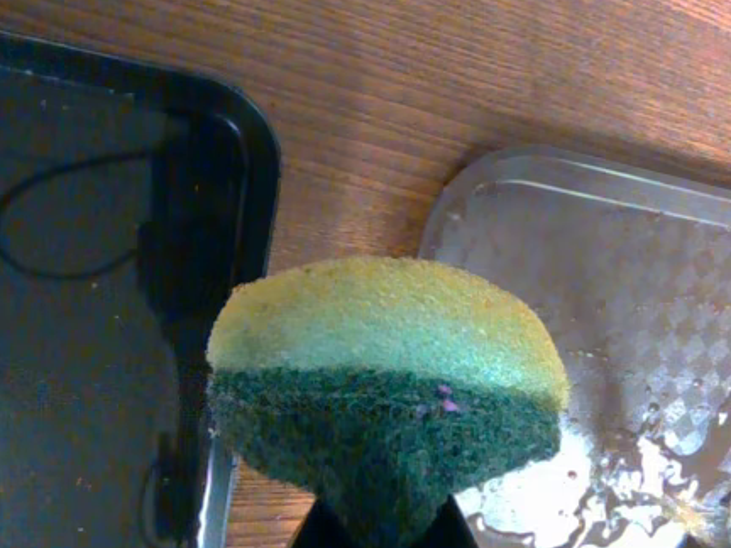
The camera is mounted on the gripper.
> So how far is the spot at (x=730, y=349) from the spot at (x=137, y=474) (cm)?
29.9 centimetres
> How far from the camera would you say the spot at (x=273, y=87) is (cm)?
20.5 centimetres
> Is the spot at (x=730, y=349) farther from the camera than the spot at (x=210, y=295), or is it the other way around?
the spot at (x=730, y=349)
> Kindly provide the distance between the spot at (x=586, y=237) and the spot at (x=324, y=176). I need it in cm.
12.5 centimetres
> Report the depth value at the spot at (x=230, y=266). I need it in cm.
21.2 centimetres
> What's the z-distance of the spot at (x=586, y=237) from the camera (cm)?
25.1 centimetres
